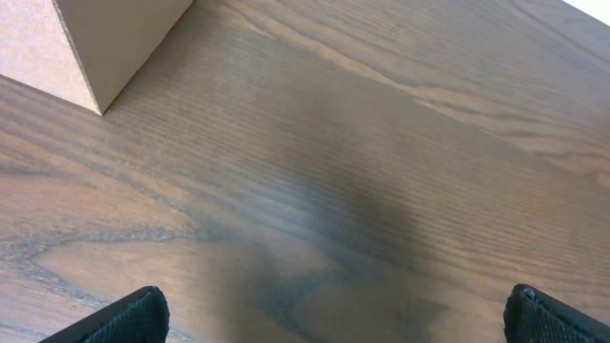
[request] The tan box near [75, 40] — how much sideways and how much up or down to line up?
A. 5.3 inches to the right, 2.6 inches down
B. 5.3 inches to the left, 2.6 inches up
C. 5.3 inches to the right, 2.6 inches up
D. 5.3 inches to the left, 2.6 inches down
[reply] B. 5.3 inches to the left, 2.6 inches up
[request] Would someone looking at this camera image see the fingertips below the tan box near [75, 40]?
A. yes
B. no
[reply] A. yes
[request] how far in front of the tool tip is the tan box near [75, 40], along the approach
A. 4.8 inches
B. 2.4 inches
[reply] A. 4.8 inches
